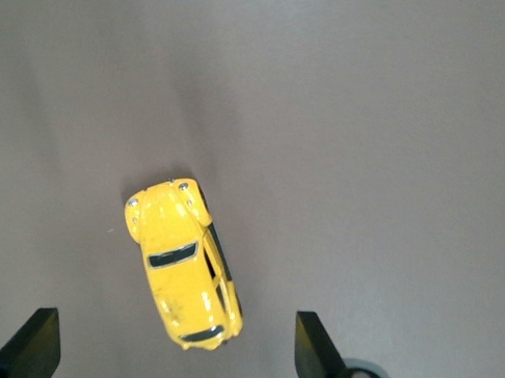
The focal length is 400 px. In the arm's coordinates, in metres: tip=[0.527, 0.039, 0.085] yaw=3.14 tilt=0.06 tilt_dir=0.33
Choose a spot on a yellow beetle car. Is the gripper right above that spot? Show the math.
Yellow beetle car: at (182, 261)
Where the gripper would land: (191, 271)
Error right in the image ~ -0.005 m
Error up in the image ~ 0.005 m
Image right, in the arm's axes = (cos(yaw), sin(yaw)) = (cos(3.14), sin(3.14)) = (-1.000, 0.002)
Image up, in the arm's axes = (-sin(yaw), cos(yaw)) = (-0.002, -1.000)
Move = error right * image right + error up * image up = -0.005 * (-1.000, 0.002) + 0.005 * (-0.002, -1.000) = (0.005, -0.005) m
Target = tip + move = (0.527, 0.039) + (0.005, -0.005) = (0.532, 0.034) m
Distance to move = sqrt(0.005**2 + (-0.005)**2) = 0.007 m
Lined up (within 0.02 m)? 0.007 < 0.02, so yes
